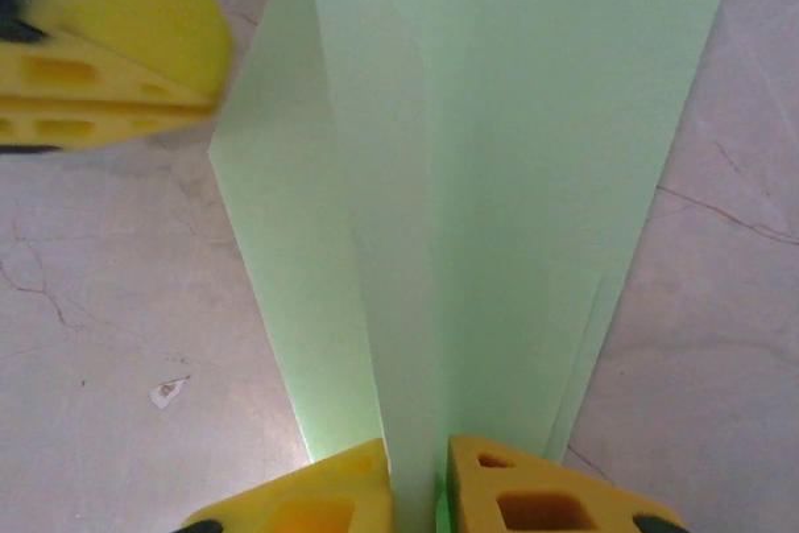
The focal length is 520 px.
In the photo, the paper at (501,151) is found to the right of the gripper.
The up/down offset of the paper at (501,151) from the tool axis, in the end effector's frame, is five centimetres up.
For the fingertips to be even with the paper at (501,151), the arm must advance three centimetres.
